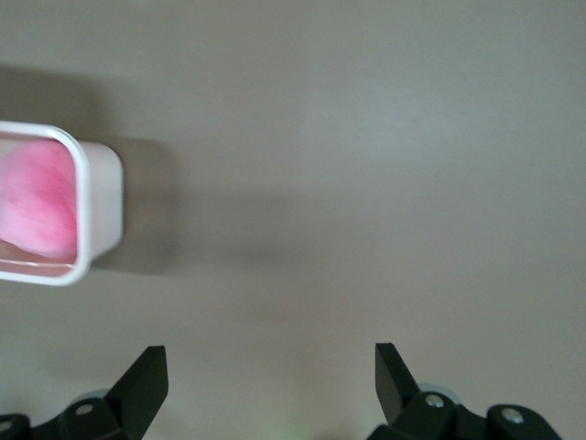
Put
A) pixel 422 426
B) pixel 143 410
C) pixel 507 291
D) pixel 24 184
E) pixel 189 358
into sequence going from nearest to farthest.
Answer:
1. pixel 422 426
2. pixel 143 410
3. pixel 24 184
4. pixel 507 291
5. pixel 189 358

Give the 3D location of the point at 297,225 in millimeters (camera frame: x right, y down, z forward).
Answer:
(3, 6, 620)

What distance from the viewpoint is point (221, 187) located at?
2.043 ft

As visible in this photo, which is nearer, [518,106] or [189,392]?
[518,106]

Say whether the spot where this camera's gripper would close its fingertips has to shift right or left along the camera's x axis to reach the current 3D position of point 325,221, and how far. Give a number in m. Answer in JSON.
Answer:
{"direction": "right", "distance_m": 0.063}

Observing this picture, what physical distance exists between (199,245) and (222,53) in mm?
331

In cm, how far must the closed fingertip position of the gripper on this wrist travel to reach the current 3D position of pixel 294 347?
53.3

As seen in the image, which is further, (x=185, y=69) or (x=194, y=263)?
(x=194, y=263)

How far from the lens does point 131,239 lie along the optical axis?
662 mm

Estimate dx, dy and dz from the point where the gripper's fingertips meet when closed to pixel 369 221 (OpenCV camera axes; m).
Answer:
(0.137, -0.060, 0.440)

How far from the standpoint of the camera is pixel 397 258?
2.002 ft

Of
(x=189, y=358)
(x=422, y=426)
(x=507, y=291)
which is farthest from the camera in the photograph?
(x=189, y=358)

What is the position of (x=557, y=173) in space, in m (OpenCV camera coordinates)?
(0.414, -0.075, 0.554)

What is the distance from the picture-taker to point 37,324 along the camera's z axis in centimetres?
72.3

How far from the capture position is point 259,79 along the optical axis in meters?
0.580

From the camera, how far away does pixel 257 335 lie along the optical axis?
26.37 inches

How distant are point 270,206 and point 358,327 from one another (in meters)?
0.271

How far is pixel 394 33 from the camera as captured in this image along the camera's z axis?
54.3cm

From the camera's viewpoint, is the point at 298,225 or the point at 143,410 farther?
the point at 298,225

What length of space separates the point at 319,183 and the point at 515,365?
475 mm

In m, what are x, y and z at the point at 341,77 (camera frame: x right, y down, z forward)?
(0.073, -0.230, 0.564)

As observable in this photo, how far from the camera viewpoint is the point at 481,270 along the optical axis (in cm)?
59.8

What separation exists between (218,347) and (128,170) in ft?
1.224

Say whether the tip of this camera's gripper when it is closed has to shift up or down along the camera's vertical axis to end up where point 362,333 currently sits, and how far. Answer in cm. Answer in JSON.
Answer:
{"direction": "down", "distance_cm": 14.4}

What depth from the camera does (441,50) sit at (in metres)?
0.540

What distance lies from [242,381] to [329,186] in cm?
41.8

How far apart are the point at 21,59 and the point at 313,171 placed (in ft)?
1.811
